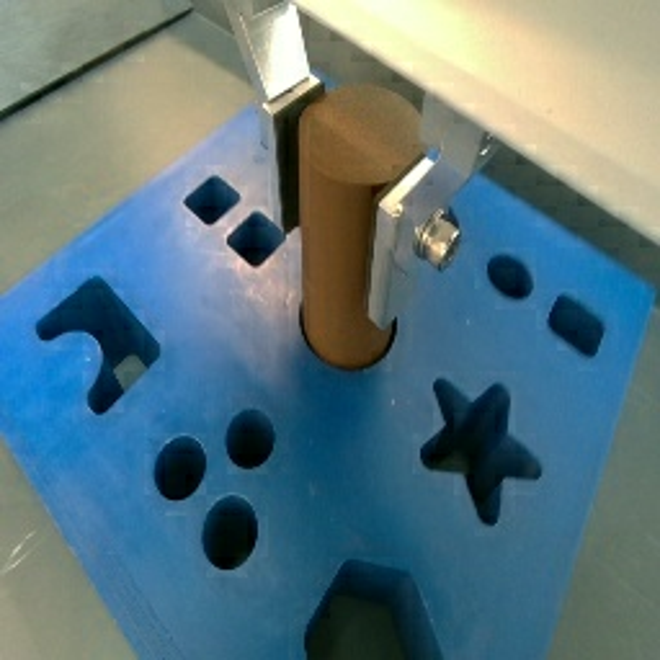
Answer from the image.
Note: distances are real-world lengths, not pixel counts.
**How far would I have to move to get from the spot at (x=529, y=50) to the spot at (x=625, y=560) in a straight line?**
The spot at (x=529, y=50) and the spot at (x=625, y=560) are 19.7 cm apart.

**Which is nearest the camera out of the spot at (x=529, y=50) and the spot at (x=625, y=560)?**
Of the spot at (x=529, y=50) and the spot at (x=625, y=560), the camera is closer to the spot at (x=529, y=50).

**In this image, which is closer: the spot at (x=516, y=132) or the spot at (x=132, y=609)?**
Of the spot at (x=132, y=609) and the spot at (x=516, y=132), the one nearer the lens is the spot at (x=516, y=132).

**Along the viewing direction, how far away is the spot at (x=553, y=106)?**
The distance from the camera to the spot at (x=553, y=106) is 6.8 cm.

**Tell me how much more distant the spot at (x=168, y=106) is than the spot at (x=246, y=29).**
Relative to the camera, the spot at (x=168, y=106) is deeper than the spot at (x=246, y=29) by 21.0 cm.

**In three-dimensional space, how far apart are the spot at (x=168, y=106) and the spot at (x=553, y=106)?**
The actual distance between the spot at (x=168, y=106) and the spot at (x=553, y=106) is close to 32.6 cm.

